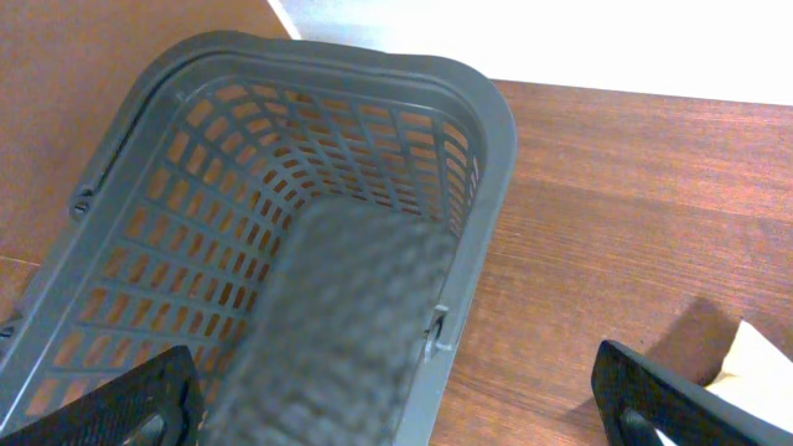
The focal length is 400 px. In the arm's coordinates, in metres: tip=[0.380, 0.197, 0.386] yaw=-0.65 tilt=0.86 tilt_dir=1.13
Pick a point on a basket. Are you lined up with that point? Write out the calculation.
Basket: pixel (285, 205)
Where the gripper would land, going straight down: (447, 374)
Error right in the picture ≈ -0.222 m
Error up in the picture ≈ 0.206 m
Picture right, in the arm's axes = (cos(yaw), sin(yaw)) = (cos(-0.65), sin(-0.65)) = (0.796, -0.605)
Picture up, in the arm's axes = (-sin(yaw), cos(yaw)) = (0.605, 0.796)
Move = error right · picture right + error up · picture up = -0.222 · (0.796, -0.605) + 0.206 · (0.605, 0.796) = (-0.052, 0.298) m
Target = tip + move = (0.380, 0.197) + (-0.052, 0.298) = (0.328, 0.495) m
Distance to move = √((-0.052)² + 0.298²) = 0.303 m
Lined up (within 0.02 m)? 0.303 ≥ 0.02, so no
